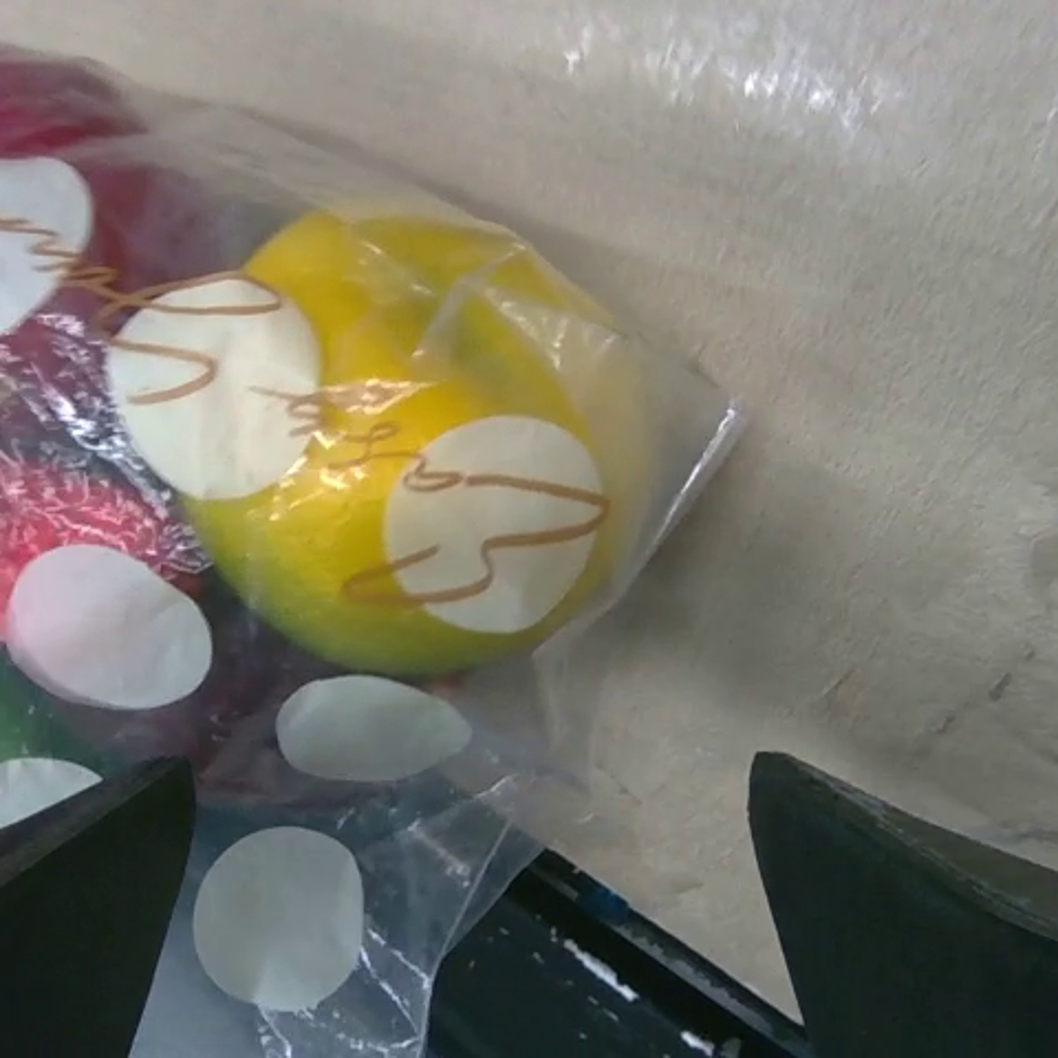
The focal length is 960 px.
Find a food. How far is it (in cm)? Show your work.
Position in the image: (404, 486)
Edges: (273, 241), (543, 636)
Apparent span = sqrt((543 - 273)**2 + (636 - 241)**2) = 478 px
Physical span ~ 6.5 cm
Distance = focal length * physical span / apparent span = 960 * 6.5 / 478 = 13.1 cm
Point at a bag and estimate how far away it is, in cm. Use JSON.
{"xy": [190, 468], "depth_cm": 12.2}
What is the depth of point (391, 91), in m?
0.19
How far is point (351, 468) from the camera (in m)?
0.12
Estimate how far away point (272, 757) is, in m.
0.14
